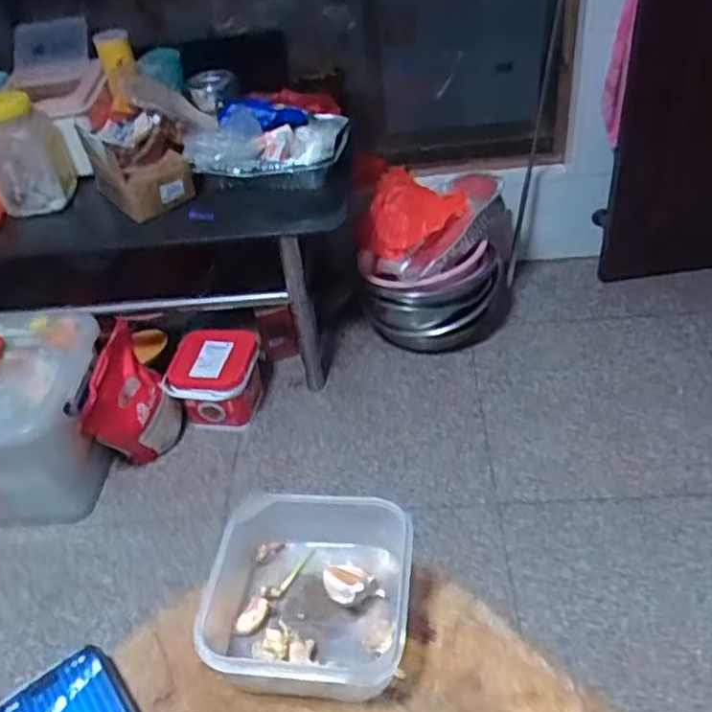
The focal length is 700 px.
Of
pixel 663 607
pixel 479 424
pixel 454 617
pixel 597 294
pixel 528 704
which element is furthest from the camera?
pixel 597 294

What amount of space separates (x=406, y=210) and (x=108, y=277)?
839 millimetres

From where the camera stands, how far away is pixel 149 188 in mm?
1457

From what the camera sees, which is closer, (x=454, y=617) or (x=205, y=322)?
(x=454, y=617)

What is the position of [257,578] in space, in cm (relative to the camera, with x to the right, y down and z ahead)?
(-7.5, 16.8, 52.9)

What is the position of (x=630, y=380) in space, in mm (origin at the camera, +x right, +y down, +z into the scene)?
(641, 58, 1637)

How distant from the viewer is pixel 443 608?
49.8cm

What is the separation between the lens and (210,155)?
1.460 m

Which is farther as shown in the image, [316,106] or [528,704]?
[316,106]

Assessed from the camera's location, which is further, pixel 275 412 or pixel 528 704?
pixel 275 412

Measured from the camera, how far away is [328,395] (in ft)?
5.613

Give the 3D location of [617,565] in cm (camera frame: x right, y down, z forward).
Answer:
(50.4, 40.4, 135.1)

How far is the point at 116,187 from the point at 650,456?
49.95 inches

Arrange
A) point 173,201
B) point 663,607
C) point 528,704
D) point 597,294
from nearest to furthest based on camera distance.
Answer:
point 528,704 → point 663,607 → point 173,201 → point 597,294

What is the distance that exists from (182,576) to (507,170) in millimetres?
1247

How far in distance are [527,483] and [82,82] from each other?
1.387 m

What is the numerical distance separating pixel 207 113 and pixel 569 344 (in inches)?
40.74

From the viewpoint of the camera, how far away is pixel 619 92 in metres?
1.566

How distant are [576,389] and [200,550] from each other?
3.032 ft

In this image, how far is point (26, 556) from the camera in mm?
1543

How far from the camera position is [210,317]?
5.398 ft

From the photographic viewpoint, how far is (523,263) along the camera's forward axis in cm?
195.4

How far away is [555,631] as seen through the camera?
129.2 centimetres
